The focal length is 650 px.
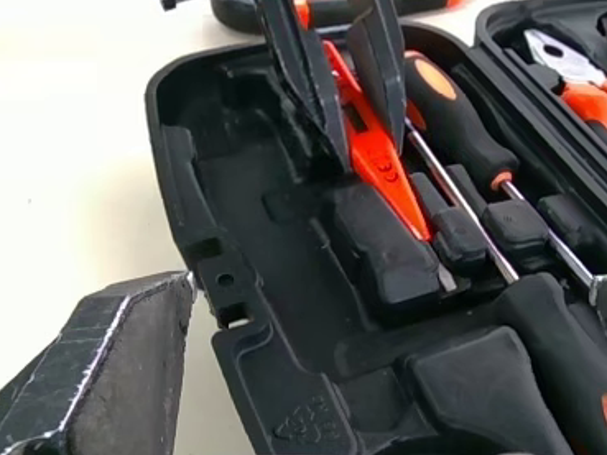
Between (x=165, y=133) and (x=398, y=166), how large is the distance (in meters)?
0.09

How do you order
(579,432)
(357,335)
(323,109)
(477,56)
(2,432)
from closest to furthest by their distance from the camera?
(2,432) → (579,432) → (357,335) → (323,109) → (477,56)

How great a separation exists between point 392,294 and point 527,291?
42mm

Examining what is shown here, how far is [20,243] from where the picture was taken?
0.24 meters

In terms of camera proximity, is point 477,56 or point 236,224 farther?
point 477,56

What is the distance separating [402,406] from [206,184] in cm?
11.5

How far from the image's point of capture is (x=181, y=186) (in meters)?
0.23

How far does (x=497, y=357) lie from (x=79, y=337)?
136 mm

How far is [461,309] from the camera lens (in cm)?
20.6

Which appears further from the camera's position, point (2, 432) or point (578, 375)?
point (578, 375)

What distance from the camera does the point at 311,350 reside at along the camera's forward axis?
0.19m

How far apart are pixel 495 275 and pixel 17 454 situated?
0.583 ft

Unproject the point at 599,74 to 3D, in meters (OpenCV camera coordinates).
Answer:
(0.133, -0.069, 0.287)

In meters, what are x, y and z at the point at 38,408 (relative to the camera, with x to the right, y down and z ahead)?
(-0.025, 0.017, 0.062)

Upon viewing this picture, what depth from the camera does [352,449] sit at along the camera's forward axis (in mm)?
162

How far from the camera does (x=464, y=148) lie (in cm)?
24.9

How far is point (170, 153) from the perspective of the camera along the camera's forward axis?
0.24 metres

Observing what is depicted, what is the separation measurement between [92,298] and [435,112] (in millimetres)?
206

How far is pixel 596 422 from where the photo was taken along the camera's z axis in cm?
16.6

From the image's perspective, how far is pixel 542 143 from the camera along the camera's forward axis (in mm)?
243

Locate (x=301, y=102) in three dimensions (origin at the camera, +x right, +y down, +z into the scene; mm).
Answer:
(0, -45, 240)

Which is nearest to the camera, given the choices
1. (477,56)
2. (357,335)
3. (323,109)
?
(357,335)

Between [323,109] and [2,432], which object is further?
[323,109]
